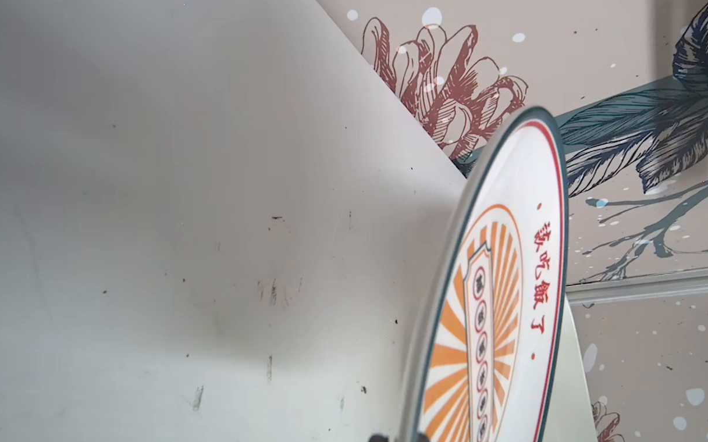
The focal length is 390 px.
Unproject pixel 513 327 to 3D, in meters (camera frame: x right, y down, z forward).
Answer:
(0.080, 0.049, 0.188)

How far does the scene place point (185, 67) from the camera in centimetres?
20.6

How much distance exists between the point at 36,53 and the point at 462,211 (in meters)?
0.164

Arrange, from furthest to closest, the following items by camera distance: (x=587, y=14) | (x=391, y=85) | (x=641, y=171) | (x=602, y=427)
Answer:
(x=602, y=427), (x=641, y=171), (x=391, y=85), (x=587, y=14)

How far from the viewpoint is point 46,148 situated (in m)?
0.154

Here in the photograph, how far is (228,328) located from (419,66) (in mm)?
293

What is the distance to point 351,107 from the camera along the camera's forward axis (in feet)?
1.060

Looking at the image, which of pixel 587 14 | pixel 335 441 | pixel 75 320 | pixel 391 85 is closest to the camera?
pixel 75 320

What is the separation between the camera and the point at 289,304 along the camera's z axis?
22.6 cm

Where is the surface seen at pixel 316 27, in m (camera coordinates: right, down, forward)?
(-0.026, -0.137, 0.305)

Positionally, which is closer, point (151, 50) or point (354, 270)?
point (151, 50)

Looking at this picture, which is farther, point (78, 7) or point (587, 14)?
point (587, 14)

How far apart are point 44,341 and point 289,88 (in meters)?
0.182

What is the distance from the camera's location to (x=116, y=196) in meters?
0.168

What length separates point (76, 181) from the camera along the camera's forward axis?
0.159 meters

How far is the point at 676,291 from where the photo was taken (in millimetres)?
809

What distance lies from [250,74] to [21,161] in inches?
4.83

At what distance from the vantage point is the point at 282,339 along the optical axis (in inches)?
8.55

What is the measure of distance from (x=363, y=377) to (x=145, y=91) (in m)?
0.198

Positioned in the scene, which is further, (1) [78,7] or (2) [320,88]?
(2) [320,88]

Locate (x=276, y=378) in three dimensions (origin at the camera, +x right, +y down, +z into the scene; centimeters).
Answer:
(-3.9, 7.7, 20.9)

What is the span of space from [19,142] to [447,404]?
0.172 meters

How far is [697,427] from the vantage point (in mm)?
710
